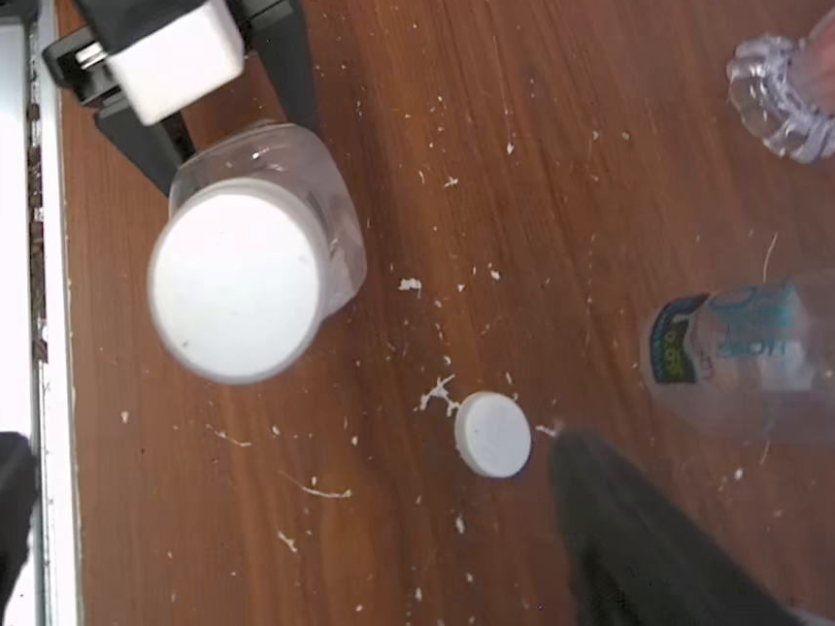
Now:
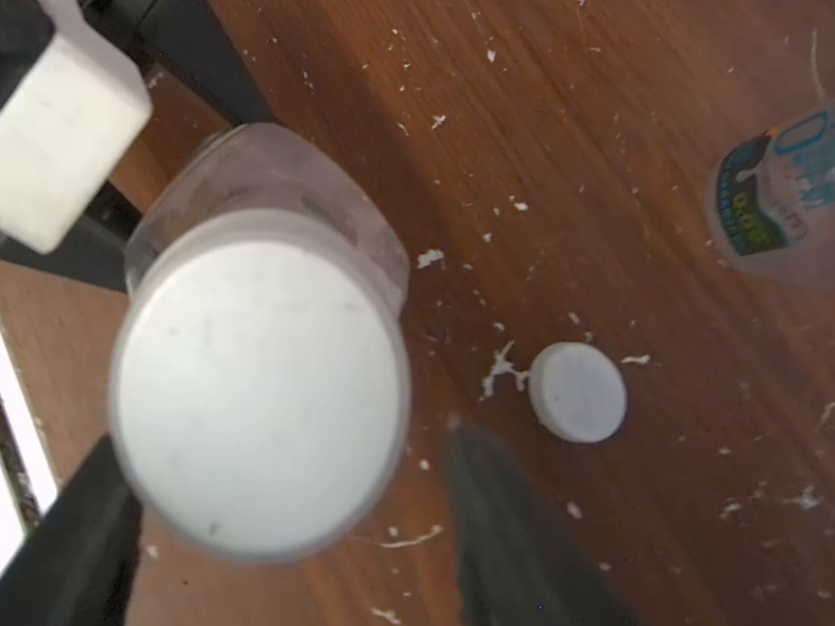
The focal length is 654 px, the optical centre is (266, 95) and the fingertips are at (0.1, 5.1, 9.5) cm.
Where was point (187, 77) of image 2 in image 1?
[270, 67]
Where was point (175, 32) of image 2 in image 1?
[275, 33]
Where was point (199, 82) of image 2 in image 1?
[276, 75]
